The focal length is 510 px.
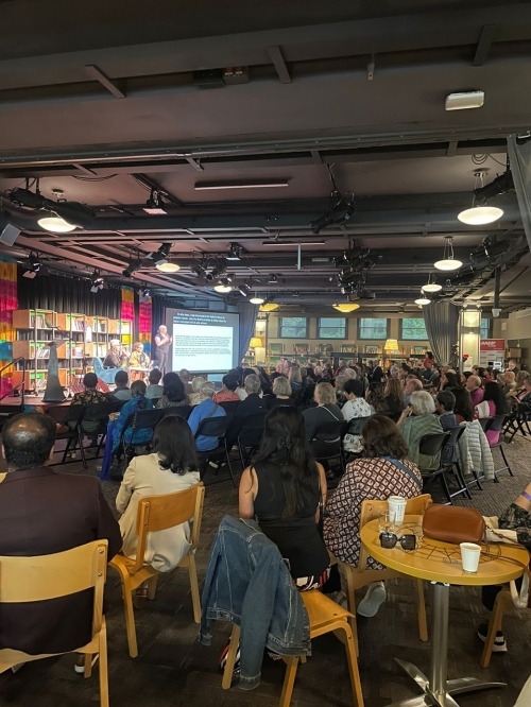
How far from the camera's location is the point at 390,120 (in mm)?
3498

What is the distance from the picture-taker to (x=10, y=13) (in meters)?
2.90

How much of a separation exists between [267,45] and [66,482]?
7.76 ft

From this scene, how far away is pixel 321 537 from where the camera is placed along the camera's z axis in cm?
264

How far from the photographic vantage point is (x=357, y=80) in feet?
9.85

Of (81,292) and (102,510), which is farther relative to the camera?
(81,292)

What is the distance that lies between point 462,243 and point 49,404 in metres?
7.23

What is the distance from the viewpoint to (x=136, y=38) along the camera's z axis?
2768mm

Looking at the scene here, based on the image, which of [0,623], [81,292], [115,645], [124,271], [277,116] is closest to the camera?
[0,623]

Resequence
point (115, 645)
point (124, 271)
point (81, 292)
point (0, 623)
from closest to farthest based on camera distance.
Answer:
1. point (0, 623)
2. point (115, 645)
3. point (124, 271)
4. point (81, 292)

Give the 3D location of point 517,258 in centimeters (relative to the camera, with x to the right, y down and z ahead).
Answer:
(429, -162, 861)

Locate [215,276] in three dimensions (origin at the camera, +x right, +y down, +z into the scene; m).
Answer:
(-0.97, -1.48, 9.76)

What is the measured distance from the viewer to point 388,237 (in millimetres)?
7977

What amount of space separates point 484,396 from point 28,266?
336 inches

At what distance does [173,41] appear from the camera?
8.95ft

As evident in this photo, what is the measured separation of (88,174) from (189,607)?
4.24 metres

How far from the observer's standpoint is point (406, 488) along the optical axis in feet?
9.65

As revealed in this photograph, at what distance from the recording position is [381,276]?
40.3ft

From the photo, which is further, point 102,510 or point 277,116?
point 277,116

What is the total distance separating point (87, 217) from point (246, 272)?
20.8 feet

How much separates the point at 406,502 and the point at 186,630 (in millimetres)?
1445

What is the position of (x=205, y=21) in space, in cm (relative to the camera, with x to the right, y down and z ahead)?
(-32, -176, 269)

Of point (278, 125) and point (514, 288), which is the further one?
point (514, 288)
